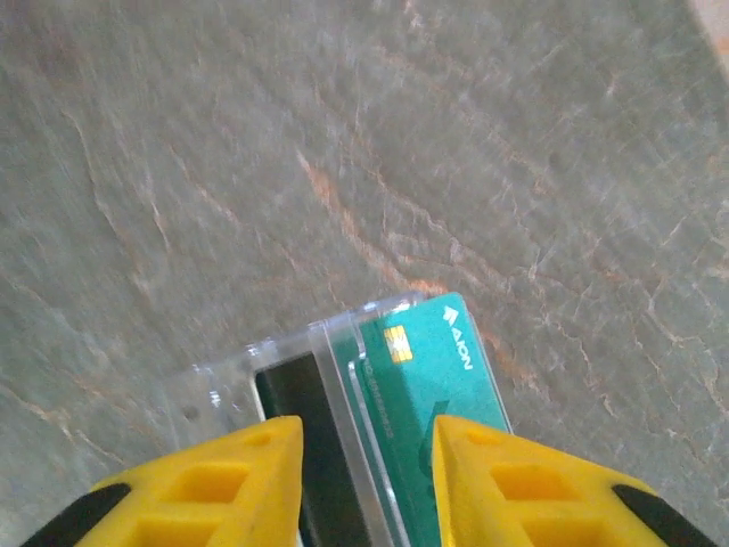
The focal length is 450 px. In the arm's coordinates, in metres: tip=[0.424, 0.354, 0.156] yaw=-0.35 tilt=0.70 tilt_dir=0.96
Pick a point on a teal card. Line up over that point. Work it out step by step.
Teal card: pixel (439, 365)
Spot straight below the gripper: (314, 399)
Offset right in the image ≈ 0.027 m
Offset up in the image ≈ 0.015 m
Image right, in the arm's axes = (cos(yaw), sin(yaw)) = (cos(-0.35), sin(-0.35)) = (0.939, -0.343)
Image up, in the arm's axes = (-sin(yaw), cos(yaw)) = (0.343, 0.939)
Move = offset right * image right + offset up * image up = 0.027 * (0.939, -0.343) + 0.015 * (0.343, 0.939) = (0.030, 0.005) m
Goal = tip + move = (0.424, 0.354) + (0.030, 0.005) = (0.454, 0.359) m
Distance to move = sqrt(0.030^2 + 0.005^2) = 0.030 m
Already lined up (within 0.02 m)? 0.030 >= 0.02, so no
